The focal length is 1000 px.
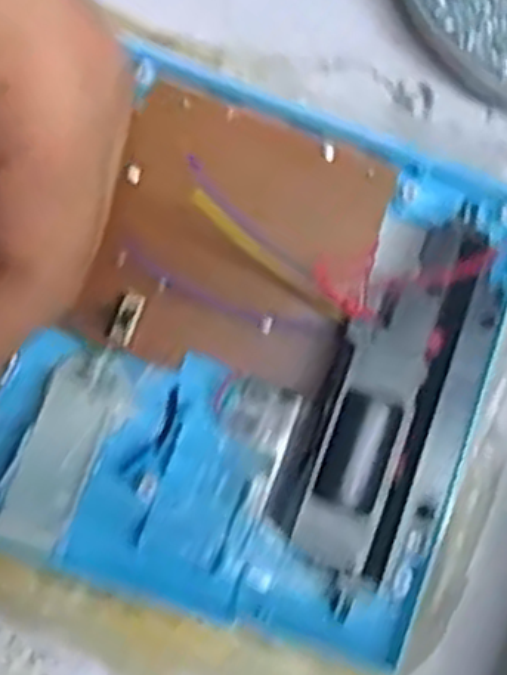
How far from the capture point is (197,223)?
0.897 ft

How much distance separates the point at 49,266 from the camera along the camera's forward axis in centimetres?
19.2

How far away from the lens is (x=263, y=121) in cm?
27.6

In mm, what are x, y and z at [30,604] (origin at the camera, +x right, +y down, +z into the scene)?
(-53, 63, 265)

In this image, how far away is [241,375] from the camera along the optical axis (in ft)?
0.914

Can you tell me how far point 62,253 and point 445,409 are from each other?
0.118 m

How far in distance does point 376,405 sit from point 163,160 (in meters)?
0.089

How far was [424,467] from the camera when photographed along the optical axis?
26.3 cm

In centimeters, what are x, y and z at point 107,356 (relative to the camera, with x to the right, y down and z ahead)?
(-3.8, 0.4, 27.4)

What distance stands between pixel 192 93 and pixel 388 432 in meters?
0.107

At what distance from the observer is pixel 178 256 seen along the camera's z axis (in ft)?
0.895

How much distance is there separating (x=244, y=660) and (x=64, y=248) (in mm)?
130

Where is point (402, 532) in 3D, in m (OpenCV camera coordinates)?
(0.038, 0.048, 0.262)

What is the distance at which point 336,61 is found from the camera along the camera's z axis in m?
0.322

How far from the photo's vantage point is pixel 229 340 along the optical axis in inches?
10.80

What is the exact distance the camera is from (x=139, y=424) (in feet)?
0.917
